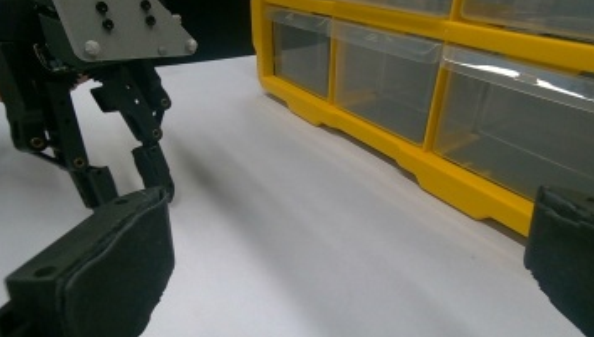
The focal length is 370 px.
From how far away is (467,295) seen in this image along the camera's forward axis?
190 mm

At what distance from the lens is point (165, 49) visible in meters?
0.214

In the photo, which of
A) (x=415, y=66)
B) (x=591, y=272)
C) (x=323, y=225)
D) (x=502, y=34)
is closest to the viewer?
(x=591, y=272)

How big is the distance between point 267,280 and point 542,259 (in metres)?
0.145

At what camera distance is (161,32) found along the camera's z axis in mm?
211

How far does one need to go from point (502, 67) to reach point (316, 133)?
0.191 metres

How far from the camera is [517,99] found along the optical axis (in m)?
0.210

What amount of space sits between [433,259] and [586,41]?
139 millimetres

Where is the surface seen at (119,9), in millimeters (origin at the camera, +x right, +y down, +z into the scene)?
(-91, -82, 193)

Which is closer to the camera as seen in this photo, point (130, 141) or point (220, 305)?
point (220, 305)

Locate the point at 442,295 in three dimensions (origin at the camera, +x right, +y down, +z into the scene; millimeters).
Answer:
(78, 68, 190)

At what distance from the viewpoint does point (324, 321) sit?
0.177 meters

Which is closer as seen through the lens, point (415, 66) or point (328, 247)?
point (328, 247)

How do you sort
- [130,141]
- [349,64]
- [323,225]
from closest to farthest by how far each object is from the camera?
[323,225] < [349,64] < [130,141]

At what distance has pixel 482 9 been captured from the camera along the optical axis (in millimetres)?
213

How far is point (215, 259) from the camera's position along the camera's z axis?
0.216 metres

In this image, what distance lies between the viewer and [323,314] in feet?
0.592

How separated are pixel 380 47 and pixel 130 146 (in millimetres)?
238

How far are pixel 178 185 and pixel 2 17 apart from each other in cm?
14.3

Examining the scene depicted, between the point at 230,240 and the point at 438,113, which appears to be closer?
the point at 230,240

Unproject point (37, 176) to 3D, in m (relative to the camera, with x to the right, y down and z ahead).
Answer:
(-0.203, 0.007, 0.295)

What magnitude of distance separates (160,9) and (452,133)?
20.4cm

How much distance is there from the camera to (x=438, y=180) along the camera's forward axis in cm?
26.2
